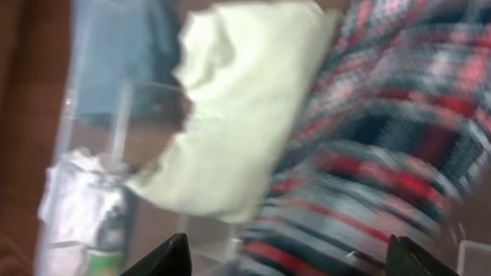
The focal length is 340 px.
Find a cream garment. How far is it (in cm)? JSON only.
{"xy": [256, 43], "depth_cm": 26.1}
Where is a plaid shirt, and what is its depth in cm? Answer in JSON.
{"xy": [379, 197], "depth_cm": 14.4}
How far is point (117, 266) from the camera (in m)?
0.412
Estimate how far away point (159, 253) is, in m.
0.077
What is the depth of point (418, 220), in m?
0.140
